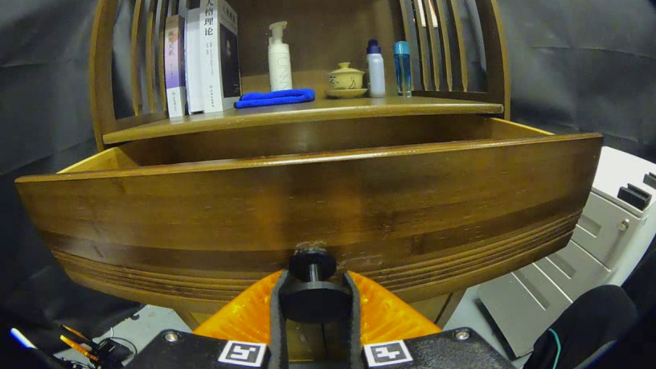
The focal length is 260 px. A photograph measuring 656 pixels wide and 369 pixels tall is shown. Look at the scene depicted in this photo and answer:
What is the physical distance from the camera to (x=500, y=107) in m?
0.276

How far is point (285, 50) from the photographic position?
44.3 cm

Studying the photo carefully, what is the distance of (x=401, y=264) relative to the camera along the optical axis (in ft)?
0.555

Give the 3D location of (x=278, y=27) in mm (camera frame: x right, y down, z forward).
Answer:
(-94, -352, 425)

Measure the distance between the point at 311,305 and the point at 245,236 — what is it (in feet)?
0.201

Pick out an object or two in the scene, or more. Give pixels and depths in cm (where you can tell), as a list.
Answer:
- folded blue cloth (276, 99): 43.2 cm
- grey filing cabinet (590, 237)
- wooden countertop (309, 110): 26.6 cm
- white pump bottle (278, 59): 44.4 cm
- small lidded teacup (347, 79): 46.5 cm
- wooden drawer (309, 203): 14.6 cm

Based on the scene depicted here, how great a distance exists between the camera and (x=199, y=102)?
16.16 inches

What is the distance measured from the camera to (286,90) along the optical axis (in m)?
0.438

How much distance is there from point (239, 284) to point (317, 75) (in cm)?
54.9

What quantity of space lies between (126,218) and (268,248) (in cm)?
10.2

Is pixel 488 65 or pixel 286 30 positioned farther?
pixel 286 30

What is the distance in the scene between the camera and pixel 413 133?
1.253 feet

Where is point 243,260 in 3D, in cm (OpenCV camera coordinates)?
(-5.3, 5.7, 15.8)

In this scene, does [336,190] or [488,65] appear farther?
[488,65]

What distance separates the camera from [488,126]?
0.291m

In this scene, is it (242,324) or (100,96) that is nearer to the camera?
(242,324)

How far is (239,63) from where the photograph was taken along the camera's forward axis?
0.525 metres

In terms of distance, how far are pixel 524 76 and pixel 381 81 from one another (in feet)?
2.739
